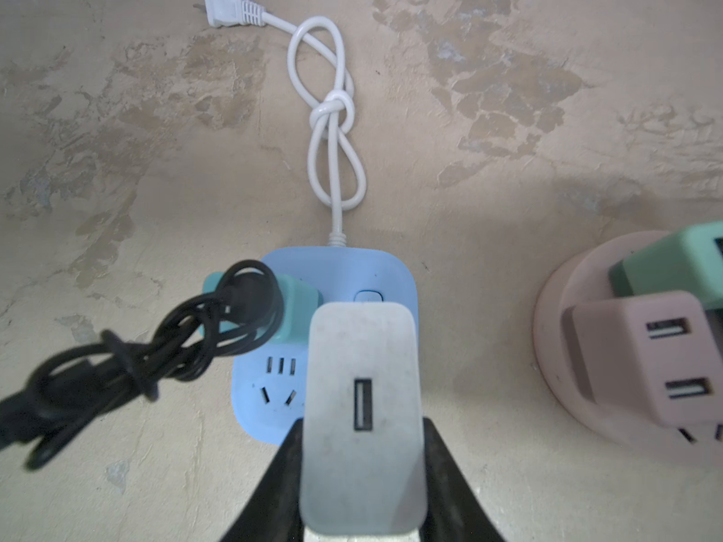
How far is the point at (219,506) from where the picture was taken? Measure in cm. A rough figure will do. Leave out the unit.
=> 18
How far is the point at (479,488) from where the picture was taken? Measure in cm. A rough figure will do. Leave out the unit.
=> 17
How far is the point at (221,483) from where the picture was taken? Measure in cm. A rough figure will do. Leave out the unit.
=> 18
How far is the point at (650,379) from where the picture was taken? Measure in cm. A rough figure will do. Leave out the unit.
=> 10
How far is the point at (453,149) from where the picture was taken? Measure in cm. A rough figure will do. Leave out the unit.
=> 21
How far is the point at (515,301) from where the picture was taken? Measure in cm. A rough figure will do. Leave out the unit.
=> 18
